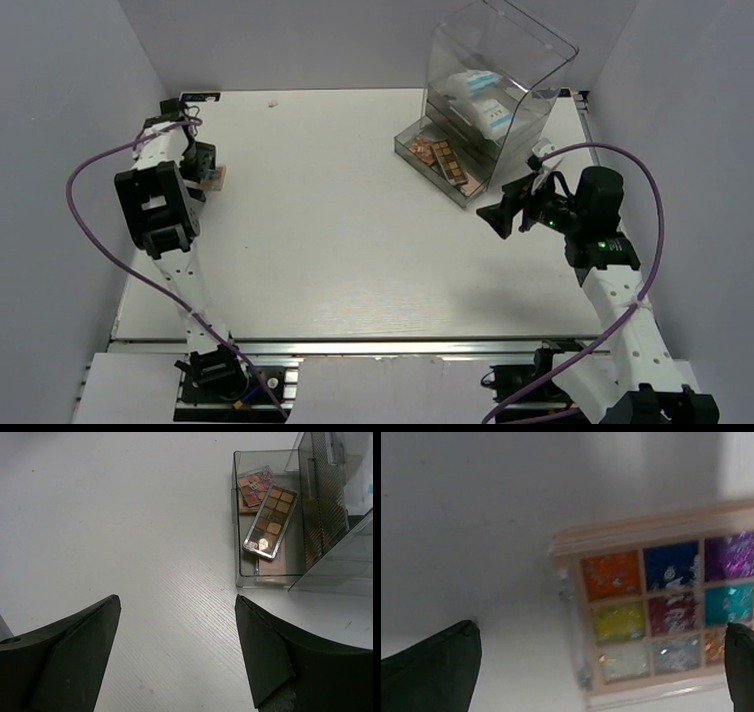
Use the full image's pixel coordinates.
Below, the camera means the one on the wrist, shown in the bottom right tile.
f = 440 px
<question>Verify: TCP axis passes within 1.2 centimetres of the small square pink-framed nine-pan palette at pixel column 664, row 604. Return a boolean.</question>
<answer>False</answer>
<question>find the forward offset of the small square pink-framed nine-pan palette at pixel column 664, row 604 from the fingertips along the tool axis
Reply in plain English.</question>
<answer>The small square pink-framed nine-pan palette at pixel column 664, row 604 lies ahead of the gripper tips, along the gripper axis, by 0.3 inches.</answer>
